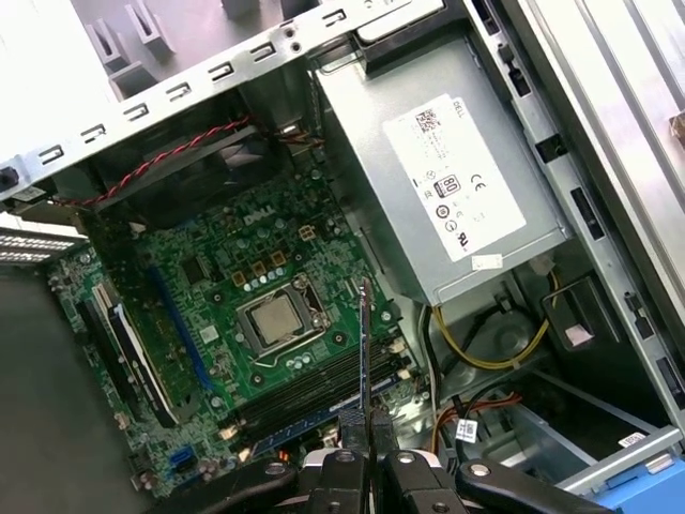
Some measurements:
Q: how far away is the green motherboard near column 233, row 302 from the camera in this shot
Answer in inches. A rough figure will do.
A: 14
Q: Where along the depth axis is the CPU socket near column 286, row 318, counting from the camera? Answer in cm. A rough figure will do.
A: 35
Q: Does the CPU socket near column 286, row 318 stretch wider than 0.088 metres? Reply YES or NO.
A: NO.
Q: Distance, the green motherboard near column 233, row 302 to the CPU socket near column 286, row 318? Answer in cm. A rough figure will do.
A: 5
